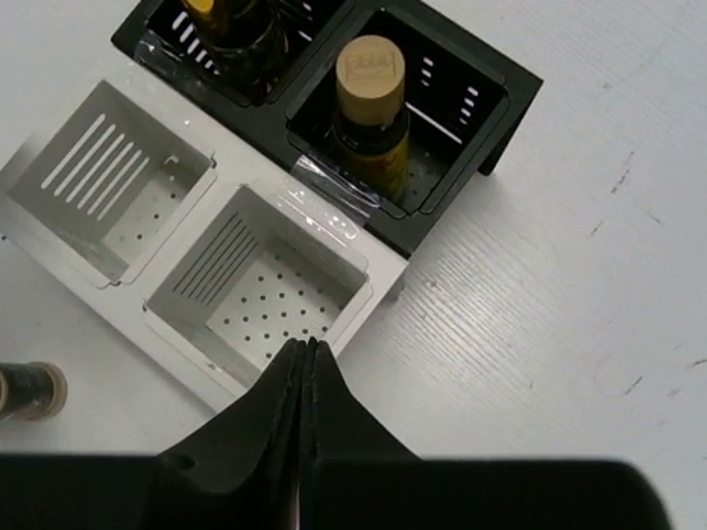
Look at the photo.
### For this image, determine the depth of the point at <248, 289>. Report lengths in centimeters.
37.8 centimetres

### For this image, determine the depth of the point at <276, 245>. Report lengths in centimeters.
37.6 centimetres

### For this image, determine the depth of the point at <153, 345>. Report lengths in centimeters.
26.9 centimetres

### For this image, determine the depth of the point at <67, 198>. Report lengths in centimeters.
32.7 centimetres

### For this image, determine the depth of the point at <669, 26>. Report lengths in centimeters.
42.7 centimetres

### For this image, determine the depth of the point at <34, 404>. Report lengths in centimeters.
36.0 centimetres

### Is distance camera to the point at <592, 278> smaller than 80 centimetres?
Yep

